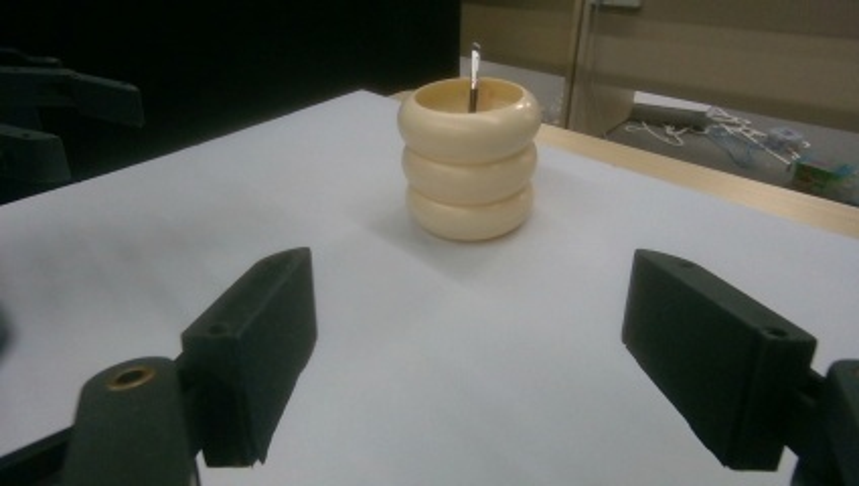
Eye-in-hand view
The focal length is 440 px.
Question: Does the holder surpass 6cm in width? (yes/no)
Answer: Yes.

Question: depth of the holder
Use centimeters.
Answer: Approx. 29cm.

